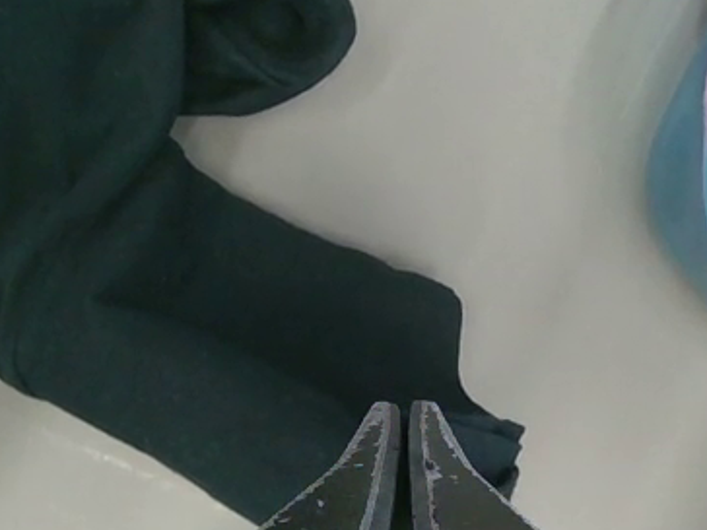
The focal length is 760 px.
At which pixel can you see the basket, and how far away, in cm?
(678, 173), 32.5 cm

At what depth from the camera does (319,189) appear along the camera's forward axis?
0.284m

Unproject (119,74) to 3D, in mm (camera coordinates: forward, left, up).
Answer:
(225, 66, 53)

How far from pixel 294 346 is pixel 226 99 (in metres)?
0.085

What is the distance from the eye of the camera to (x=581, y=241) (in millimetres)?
324

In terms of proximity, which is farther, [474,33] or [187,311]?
[474,33]

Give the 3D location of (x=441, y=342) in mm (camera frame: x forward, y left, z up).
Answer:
(286, -34, -30)

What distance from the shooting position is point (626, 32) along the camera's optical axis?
1.054 ft

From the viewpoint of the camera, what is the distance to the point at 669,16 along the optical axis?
0.328 m

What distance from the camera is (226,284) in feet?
0.850

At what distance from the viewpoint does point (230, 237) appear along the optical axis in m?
0.263

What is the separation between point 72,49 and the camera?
0.220m

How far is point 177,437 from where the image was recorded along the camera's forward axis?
0.223 m

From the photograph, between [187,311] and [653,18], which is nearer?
[187,311]

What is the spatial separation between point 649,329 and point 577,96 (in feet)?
0.368

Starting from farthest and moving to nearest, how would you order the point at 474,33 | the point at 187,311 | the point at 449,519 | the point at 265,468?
the point at 474,33
the point at 187,311
the point at 265,468
the point at 449,519

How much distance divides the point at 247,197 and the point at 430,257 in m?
0.075

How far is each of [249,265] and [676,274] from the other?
0.203 metres
